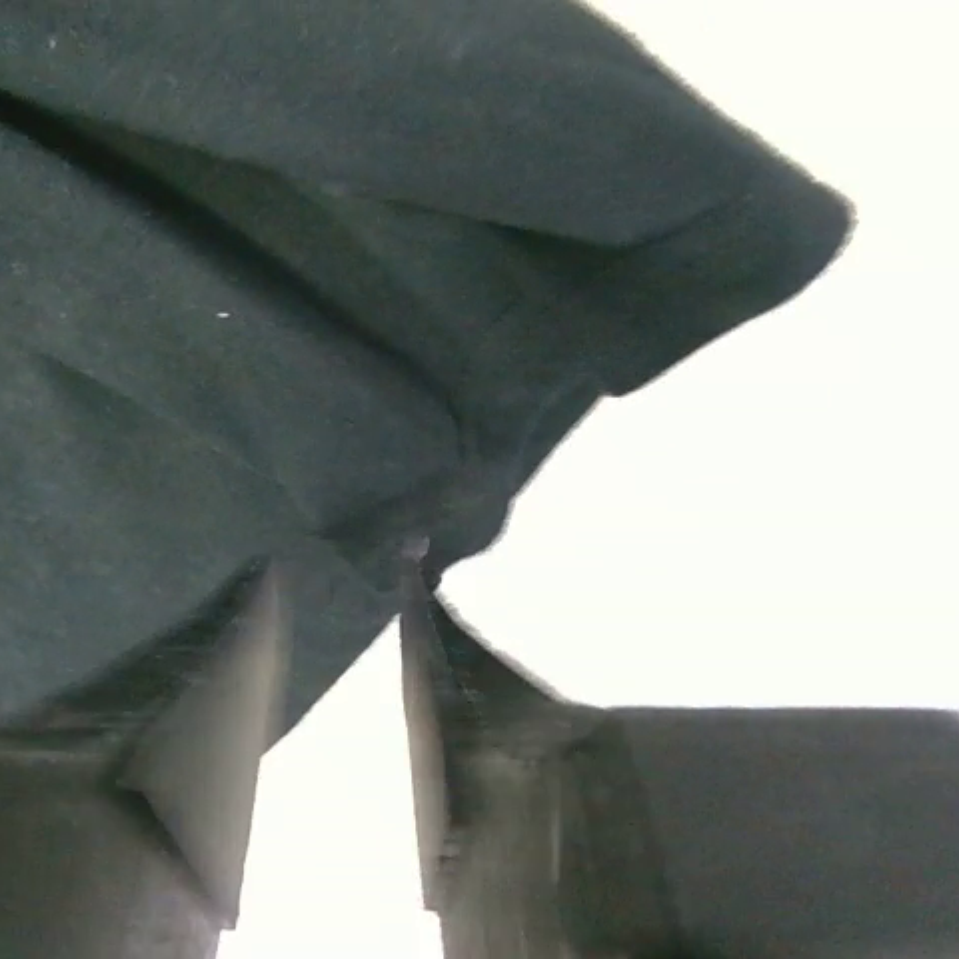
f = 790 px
Q1. Find: distance between gripper tips and the point at [108, 300]. Measure in centimeters.
A1. 6.4 cm

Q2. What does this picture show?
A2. A dark, creased piece of fabric is at the tips of a gripper's two jaws, in front of a bright white background.

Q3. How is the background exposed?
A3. It is overexposed, nearly pure white.

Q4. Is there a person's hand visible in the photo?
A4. No, there isn't.

